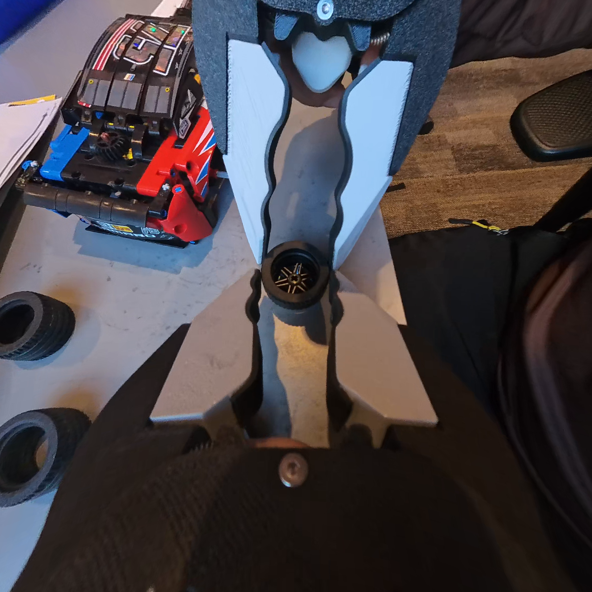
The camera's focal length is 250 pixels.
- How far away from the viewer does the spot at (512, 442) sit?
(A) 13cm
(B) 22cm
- (B)
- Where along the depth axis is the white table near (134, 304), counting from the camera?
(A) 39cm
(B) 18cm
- (B)
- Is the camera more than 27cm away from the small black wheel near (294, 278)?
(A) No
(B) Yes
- (A)
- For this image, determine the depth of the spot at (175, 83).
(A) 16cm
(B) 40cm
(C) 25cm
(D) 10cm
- (A)
